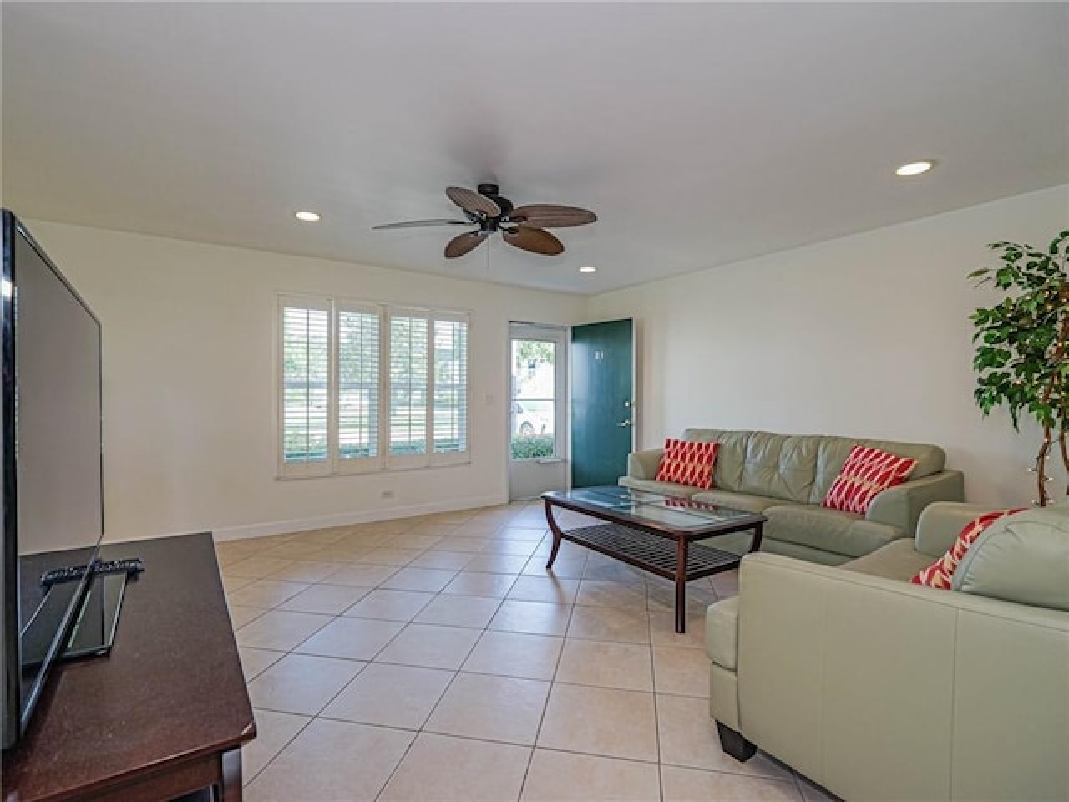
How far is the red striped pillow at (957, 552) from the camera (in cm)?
160.4
